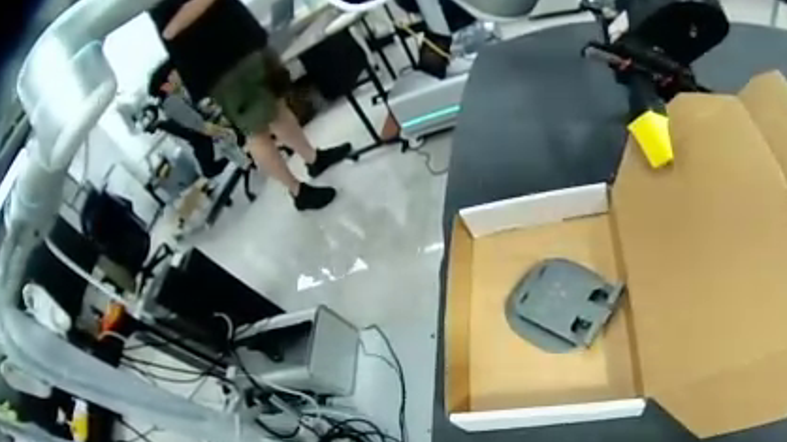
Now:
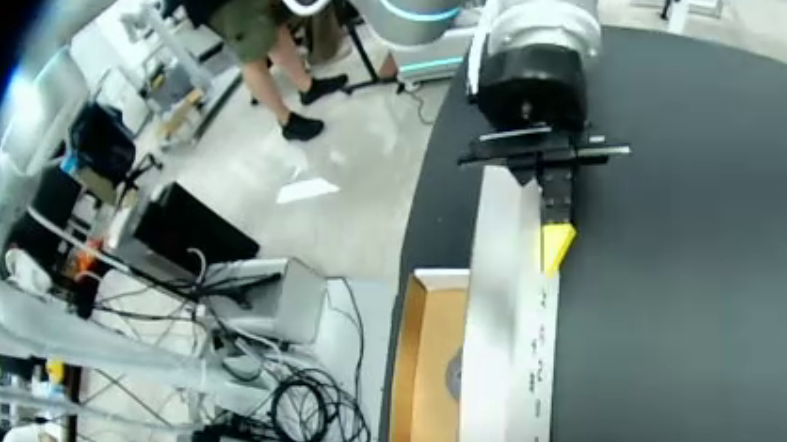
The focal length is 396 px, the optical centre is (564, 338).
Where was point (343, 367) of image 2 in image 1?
[386, 413]
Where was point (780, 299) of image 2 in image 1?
out of view
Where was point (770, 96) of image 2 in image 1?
[757, 48]
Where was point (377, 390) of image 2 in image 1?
[424, 430]
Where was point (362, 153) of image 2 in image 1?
[375, 218]
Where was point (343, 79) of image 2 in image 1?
[347, 147]
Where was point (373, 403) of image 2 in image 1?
out of view
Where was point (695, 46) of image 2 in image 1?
hidden
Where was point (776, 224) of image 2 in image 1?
out of view
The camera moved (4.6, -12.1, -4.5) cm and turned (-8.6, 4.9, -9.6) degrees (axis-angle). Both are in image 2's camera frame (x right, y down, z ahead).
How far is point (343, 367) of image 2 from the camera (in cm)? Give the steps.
Match in image 1: (386, 413)
Lens distortion: too large to triangulate
Estimated depth ≈ 105.1 cm
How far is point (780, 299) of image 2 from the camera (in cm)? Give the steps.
Match in image 1: out of view, so can't triangulate
Estimated depth ≈ 39.9 cm
